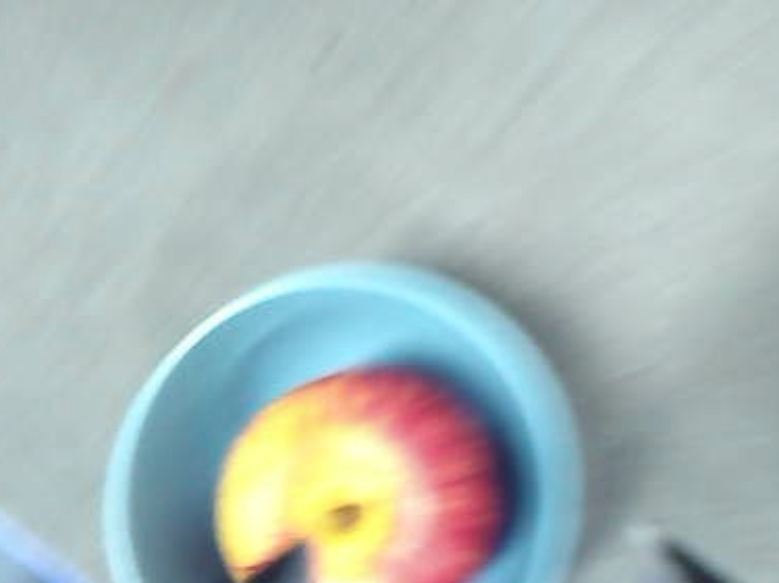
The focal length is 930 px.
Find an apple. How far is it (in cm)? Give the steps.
Location: (368, 465)
Edges: (247, 427), (481, 566)
Size in pixels = √((481 − 247)² + (566 − 427)²) = 272 px
Actual size ≈ 7.1 cm
Distance from the camera = focal length × actual size / size in pixels = 930 × 7.1 / 272 = 24.3 cm
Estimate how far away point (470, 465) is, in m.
0.243
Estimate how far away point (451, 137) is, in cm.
31.1
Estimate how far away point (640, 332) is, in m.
0.306
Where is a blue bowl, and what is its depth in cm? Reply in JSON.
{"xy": [335, 318], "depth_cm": 27.7}
